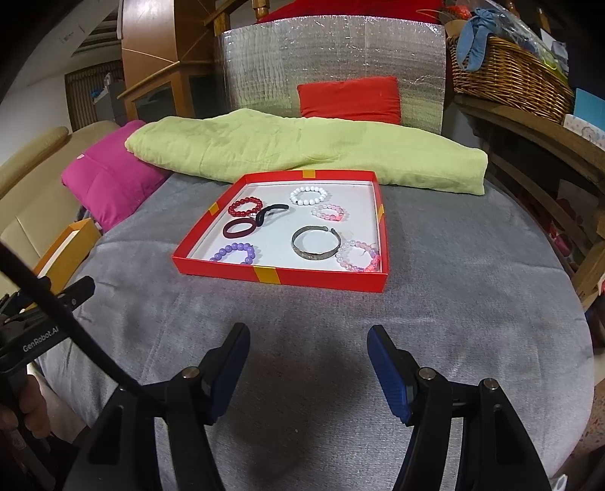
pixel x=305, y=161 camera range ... 17 inches
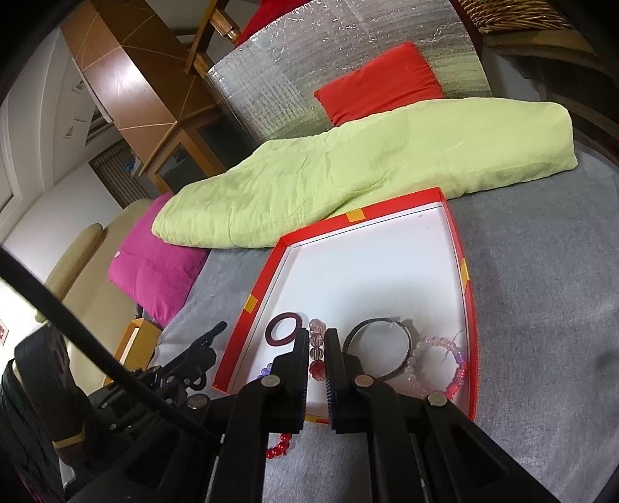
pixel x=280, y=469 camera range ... 6 inches
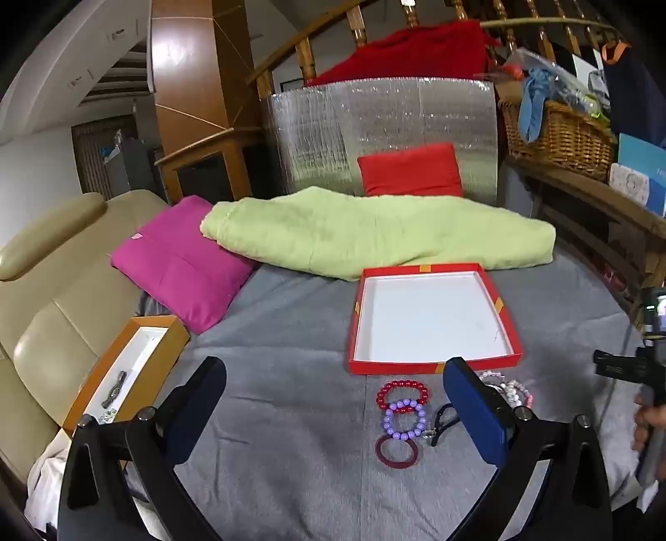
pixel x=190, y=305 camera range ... 20 inches
